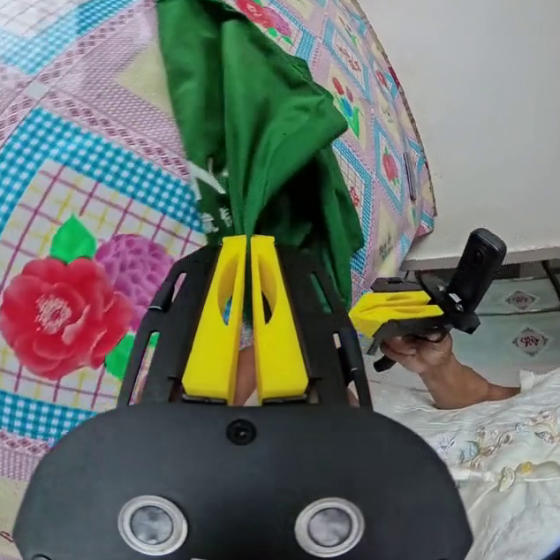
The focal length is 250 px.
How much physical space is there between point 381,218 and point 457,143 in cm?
109.3

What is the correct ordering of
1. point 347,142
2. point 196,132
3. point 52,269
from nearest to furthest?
point 52,269 → point 196,132 → point 347,142

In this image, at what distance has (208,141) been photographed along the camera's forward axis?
248 millimetres

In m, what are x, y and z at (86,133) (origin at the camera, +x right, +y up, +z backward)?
(-0.198, 0.144, -0.172)

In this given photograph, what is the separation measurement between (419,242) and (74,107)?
6.579ft

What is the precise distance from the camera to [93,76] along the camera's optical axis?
16.2cm

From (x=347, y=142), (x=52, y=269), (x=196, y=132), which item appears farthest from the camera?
(x=347, y=142)

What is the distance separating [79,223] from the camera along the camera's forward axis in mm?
181

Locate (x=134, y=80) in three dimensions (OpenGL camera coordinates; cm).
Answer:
(-17.3, 23.6, -20.0)

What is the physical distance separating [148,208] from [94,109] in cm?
13.3

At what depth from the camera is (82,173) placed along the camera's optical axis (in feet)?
0.578

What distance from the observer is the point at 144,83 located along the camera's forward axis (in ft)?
0.686

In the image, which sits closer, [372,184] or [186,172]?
[186,172]

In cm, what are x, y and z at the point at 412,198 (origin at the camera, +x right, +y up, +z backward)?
(70.8, 40.2, -115.4)

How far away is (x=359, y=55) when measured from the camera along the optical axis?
32.56 inches

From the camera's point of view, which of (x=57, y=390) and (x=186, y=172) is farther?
(x=186, y=172)

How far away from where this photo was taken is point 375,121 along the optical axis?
82.7 centimetres

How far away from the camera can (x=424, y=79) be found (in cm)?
106.8

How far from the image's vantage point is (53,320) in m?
0.167

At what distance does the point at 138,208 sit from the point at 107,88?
15.4 centimetres

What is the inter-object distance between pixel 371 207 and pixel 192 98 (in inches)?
23.92

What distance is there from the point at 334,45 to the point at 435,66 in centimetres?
95.0

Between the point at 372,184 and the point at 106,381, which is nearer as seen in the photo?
the point at 106,381
